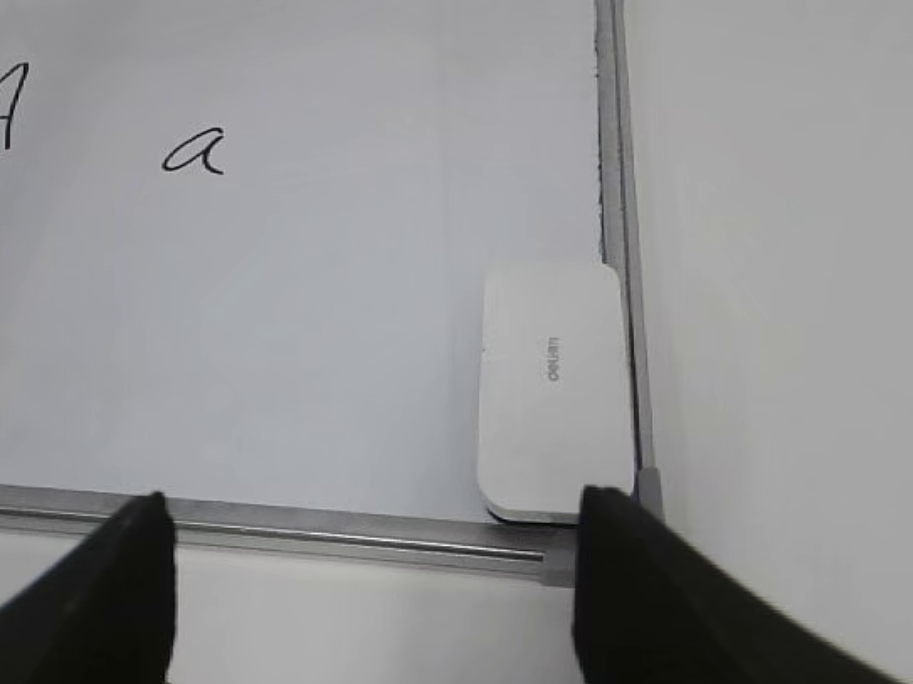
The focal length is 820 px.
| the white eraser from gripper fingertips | 23.6 cm |
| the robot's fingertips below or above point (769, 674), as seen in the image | above |
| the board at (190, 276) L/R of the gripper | left |
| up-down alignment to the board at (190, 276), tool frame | down by 6.6 cm |
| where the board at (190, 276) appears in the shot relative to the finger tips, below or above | above |
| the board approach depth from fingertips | 33.9 cm |
